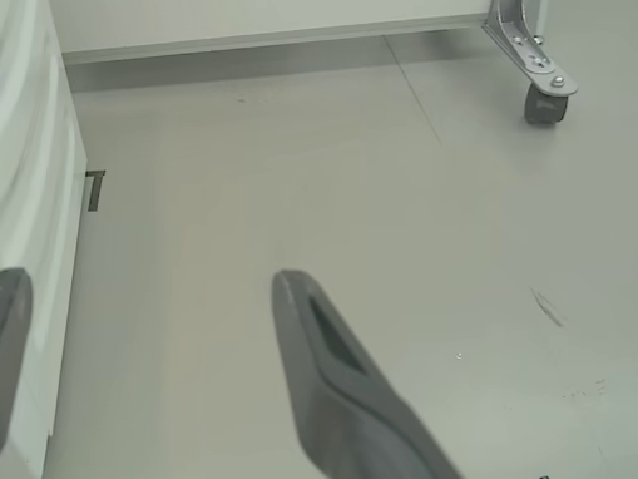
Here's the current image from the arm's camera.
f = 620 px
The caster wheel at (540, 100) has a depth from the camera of 88 centimeters.
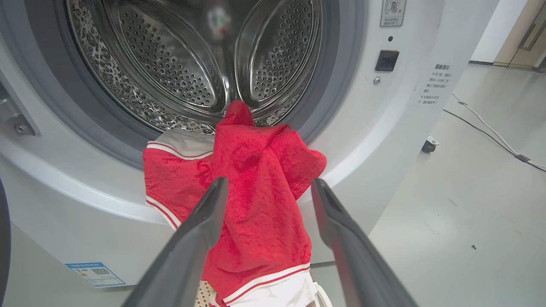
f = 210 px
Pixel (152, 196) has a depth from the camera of 27 centimeters.
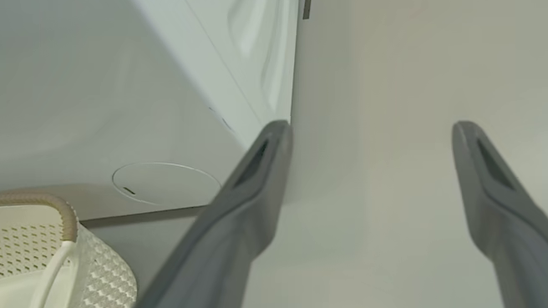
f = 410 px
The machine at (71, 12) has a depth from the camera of 29 centimeters.
